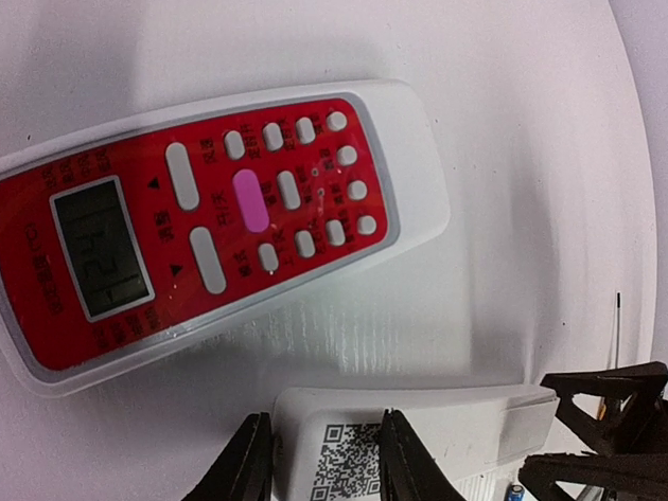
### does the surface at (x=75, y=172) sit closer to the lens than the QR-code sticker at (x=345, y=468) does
Yes

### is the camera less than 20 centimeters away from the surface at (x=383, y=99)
Yes

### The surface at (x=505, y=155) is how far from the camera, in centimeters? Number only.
16.2

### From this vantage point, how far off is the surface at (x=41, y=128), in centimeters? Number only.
6.7

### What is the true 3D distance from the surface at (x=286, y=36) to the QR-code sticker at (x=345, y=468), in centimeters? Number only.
13.3

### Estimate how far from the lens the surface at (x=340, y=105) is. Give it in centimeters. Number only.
9.3

